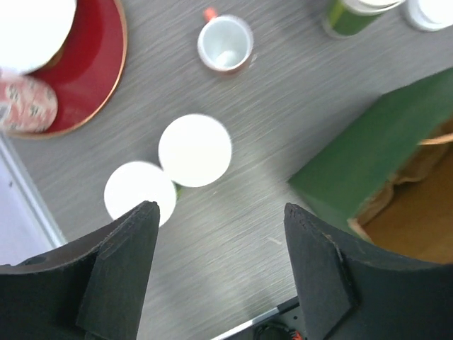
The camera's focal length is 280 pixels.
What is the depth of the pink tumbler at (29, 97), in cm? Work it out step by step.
Real span ≈ 8.3 cm
Opposite edges: (29, 76), (29, 132)
Span in the image = 132 - 76 = 56 px
Distance = focal length · real span / span in the image = 280 · 8.3 / 56 = 41.5 cm
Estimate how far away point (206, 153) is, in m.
0.34
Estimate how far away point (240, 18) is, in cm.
44.0
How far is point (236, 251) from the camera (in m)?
0.46
